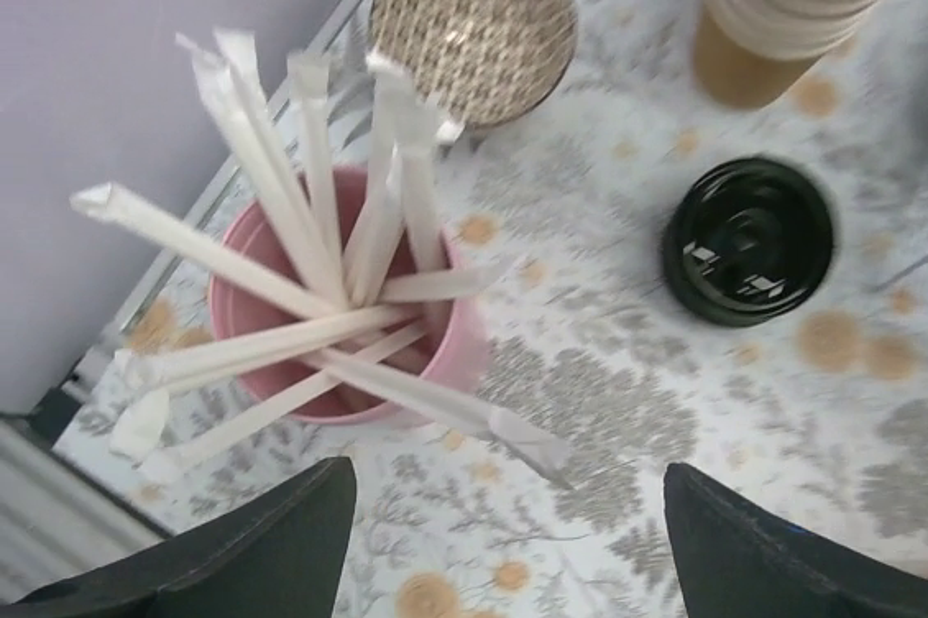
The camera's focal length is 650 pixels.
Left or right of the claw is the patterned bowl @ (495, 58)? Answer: Left.
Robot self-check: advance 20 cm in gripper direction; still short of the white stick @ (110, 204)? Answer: No.
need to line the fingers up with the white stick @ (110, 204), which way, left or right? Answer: Left.
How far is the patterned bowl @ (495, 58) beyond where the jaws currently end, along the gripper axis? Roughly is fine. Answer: 30 cm.
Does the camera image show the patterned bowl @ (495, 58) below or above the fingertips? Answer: Above.
